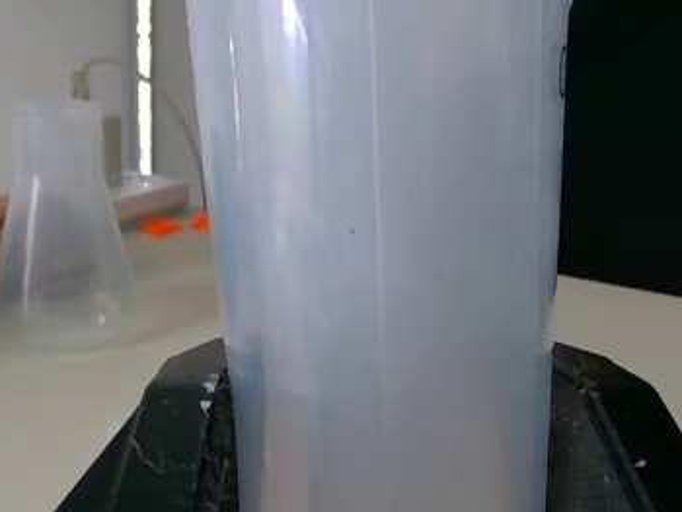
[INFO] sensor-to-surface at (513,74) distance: 71 mm.
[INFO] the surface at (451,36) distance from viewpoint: 69 mm.
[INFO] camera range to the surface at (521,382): 77 mm.
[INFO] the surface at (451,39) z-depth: 69 mm.
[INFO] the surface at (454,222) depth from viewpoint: 71 mm.
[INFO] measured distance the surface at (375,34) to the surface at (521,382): 36 mm.
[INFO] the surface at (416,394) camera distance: 73 mm.
